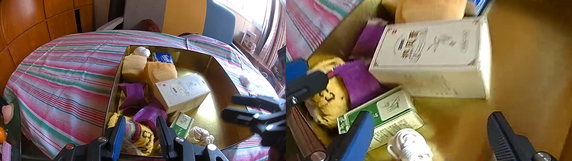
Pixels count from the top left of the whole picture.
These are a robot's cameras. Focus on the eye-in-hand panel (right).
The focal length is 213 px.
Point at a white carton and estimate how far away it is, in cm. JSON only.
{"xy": [435, 57], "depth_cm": 15.8}
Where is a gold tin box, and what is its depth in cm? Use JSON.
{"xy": [545, 65], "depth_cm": 18.7}
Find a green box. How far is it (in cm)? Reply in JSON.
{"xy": [383, 110], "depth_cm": 16.7}
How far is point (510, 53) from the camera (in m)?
0.209
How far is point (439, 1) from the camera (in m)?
0.204
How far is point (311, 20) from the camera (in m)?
0.367
